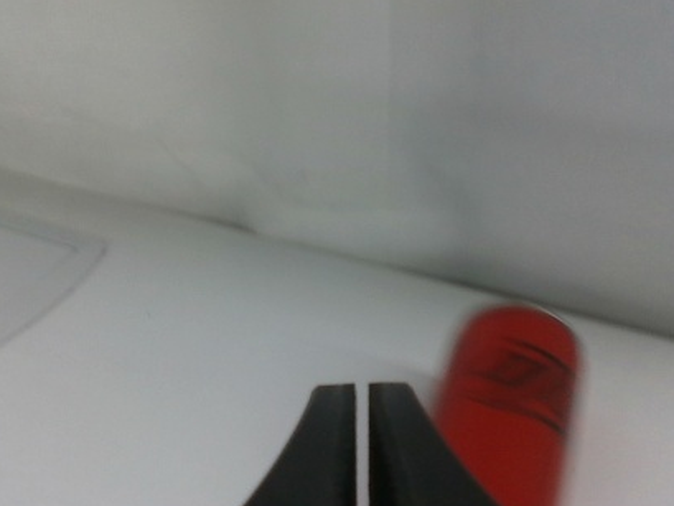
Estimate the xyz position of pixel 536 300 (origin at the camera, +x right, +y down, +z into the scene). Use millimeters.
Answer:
(117, 28, 440)

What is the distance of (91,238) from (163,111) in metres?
0.100

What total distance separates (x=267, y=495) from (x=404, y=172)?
34.3 centimetres

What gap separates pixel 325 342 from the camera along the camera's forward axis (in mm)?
402

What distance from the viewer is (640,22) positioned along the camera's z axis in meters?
0.317

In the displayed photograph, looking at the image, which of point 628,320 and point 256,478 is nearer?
point 256,478

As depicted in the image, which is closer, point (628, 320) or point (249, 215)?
point (628, 320)

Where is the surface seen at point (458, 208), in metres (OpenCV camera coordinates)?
(0.068, -0.025, 0.418)

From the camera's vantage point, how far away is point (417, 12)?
352mm

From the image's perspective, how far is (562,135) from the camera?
14.37 inches

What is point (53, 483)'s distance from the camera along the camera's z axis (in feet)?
1.087

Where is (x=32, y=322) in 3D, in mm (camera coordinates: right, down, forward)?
(-172, 39, 420)

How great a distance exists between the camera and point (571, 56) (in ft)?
1.109

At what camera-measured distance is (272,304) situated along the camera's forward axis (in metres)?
0.430

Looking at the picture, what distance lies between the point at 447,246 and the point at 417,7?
0.145 m

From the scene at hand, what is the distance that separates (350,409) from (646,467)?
271mm

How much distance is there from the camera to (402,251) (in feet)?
1.486

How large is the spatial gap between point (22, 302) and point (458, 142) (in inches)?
10.48

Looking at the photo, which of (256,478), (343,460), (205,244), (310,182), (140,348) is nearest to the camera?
(343,460)

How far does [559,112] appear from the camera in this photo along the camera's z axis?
0.358 metres

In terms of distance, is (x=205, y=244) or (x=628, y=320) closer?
(x=628, y=320)

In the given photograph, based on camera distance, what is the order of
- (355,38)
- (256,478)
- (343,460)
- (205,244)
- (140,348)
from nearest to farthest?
(343,460), (256,478), (355,38), (140,348), (205,244)

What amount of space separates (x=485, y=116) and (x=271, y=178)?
5.63 inches
